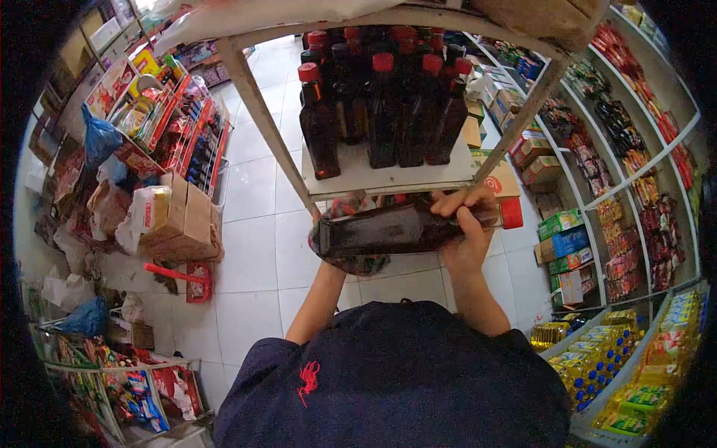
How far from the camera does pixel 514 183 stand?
28.43 inches

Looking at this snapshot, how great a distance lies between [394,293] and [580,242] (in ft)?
4.248

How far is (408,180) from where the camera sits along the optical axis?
52.2 centimetres

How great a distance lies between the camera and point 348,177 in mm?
515

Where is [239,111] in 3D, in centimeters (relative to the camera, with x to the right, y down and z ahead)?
(-132.4, -120.5, 193.1)

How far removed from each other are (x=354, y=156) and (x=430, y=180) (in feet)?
0.624

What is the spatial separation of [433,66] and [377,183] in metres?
0.289

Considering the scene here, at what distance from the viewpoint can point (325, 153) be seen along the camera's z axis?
1.455 feet

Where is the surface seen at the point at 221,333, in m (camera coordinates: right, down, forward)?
(-0.941, 0.700, 1.165)

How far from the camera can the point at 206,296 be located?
3.950ft

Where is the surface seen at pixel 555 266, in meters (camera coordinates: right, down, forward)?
(1.271, 0.271, 1.132)

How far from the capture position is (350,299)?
1.227m

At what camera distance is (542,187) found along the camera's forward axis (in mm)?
1285

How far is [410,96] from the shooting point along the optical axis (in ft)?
1.143

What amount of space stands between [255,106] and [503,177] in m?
0.815

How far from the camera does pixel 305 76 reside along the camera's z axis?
0.284 m

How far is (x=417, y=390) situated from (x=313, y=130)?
0.487 meters
